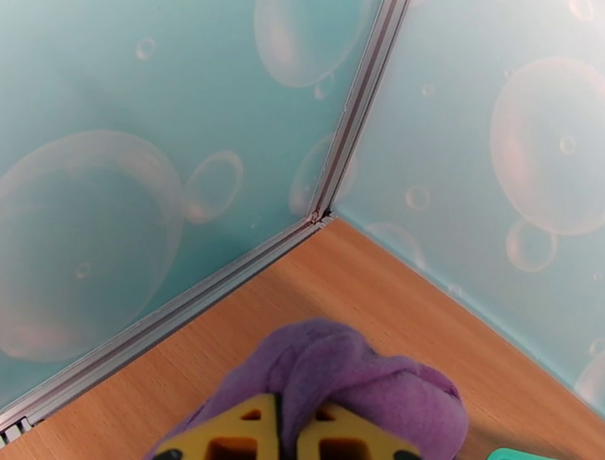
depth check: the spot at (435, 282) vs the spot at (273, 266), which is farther The spot at (435, 282).
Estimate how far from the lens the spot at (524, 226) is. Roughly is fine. 51 cm.
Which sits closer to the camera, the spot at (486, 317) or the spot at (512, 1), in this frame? The spot at (512, 1).
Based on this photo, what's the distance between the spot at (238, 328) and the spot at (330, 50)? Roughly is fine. 40 cm.
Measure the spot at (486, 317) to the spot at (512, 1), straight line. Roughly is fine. 57 cm.
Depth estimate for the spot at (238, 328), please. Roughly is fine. 43 cm.
